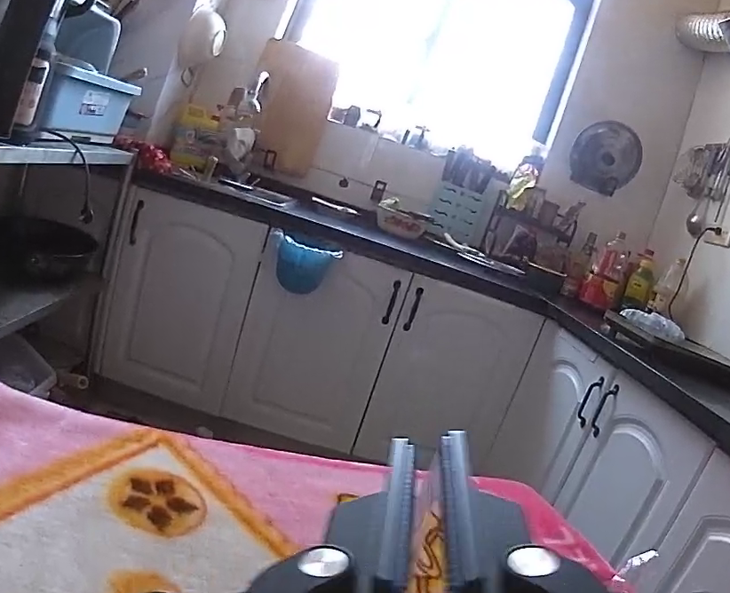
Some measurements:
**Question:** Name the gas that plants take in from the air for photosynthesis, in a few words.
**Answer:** Carbon dioxide

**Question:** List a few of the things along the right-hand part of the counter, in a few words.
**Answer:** Bottles, a rack, a crumpled plastic bag

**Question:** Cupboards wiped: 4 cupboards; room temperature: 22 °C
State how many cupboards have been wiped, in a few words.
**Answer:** 4 cupboards

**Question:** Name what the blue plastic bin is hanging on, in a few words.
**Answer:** A white cabinet door

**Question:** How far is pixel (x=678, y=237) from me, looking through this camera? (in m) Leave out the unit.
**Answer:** 1.82

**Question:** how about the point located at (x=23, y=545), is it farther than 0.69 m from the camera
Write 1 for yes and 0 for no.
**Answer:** 0

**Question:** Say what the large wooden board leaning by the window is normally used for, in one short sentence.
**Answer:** It is normally used for cutting food on.

